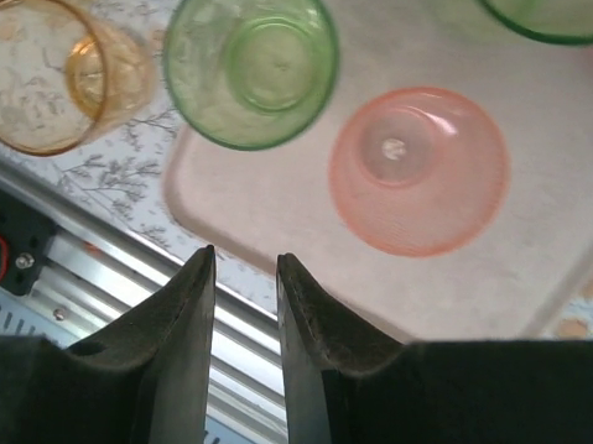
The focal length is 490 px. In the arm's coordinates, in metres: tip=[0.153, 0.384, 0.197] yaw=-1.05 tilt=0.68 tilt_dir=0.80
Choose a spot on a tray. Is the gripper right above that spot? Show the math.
Tray: at (546, 239)
Spot straight below the gripper: (308, 170)
Gap right in the image ≈ 0.151 m
Gap up in the image ≈ -0.038 m
Image right, in the arm's axes = (cos(yaw), sin(yaw)) = (cos(-1.05), sin(-1.05)) = (0.498, -0.867)
Image up, in the arm's axes = (-sin(yaw), cos(yaw)) = (0.867, 0.498)
Move = gap right × image right + gap up × image up = 0.151 × (0.498, -0.867) + (-0.038) × (0.867, 0.498) = (0.042, -0.150) m
New position = tip + move = (0.153, 0.384) + (0.042, -0.150) = (0.195, 0.234) m
Distance to move = √(0.042² + (-0.150)²) = 0.156 m
Lined up (within 0.02 m)? 0.156 ≥ 0.02, so no
